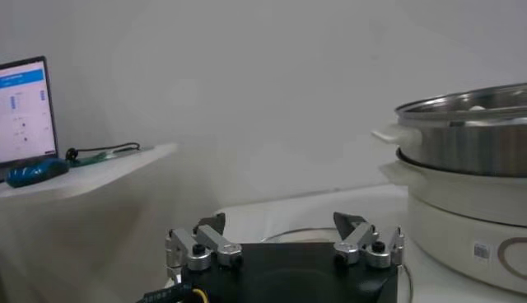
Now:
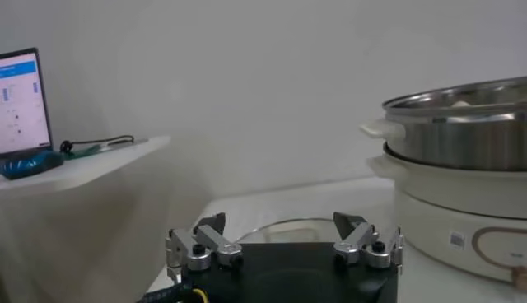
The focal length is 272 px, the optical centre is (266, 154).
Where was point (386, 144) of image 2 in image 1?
[399, 150]
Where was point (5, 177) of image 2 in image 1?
[9, 185]
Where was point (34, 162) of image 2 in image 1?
[39, 170]
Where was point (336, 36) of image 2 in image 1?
[344, 41]
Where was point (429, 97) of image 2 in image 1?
[444, 102]
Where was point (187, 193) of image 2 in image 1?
[193, 201]
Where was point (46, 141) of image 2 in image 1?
[52, 149]
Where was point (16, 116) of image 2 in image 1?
[23, 124]
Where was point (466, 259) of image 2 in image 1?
[491, 272]
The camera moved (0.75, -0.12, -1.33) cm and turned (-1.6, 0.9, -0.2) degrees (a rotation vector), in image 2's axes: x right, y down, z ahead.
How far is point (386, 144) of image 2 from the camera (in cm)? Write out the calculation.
In image 1: (399, 150)
Lens distortion: small
Without the rotation = (399, 150) rotated by (1.6, -0.9, 0.2) degrees = (394, 143)
Parallax in x = 394 - 386 = 8 px, too small to triangulate
Depth by eye ~ 45.2 cm
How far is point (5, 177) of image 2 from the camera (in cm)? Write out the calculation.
In image 1: (9, 185)
Lens distortion: small
Without the rotation = (9, 185) rotated by (1.6, -0.9, 0.2) degrees = (1, 177)
Parallax in x = 1 - 5 = -4 px, too small to triangulate
Depth by eye ~ 41.8 cm
